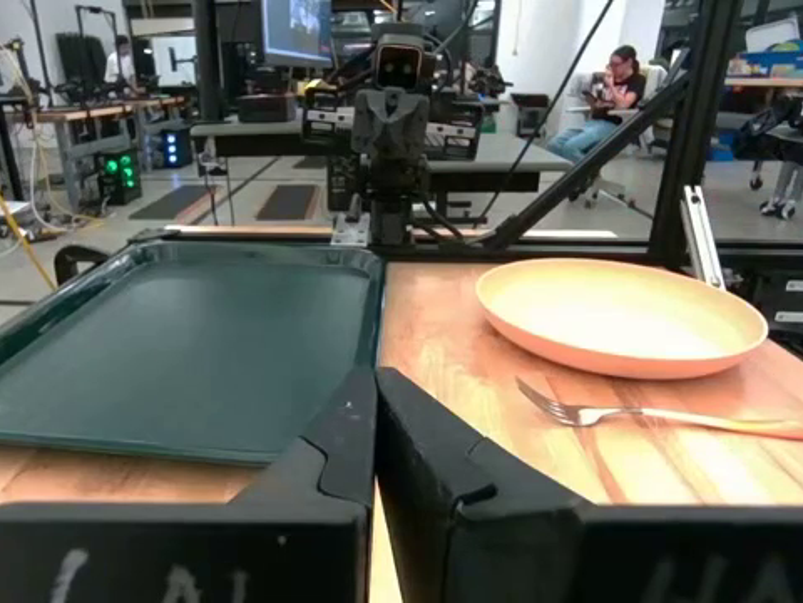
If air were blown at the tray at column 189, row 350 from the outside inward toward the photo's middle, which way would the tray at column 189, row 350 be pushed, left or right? right
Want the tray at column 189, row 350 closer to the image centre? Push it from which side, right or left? left
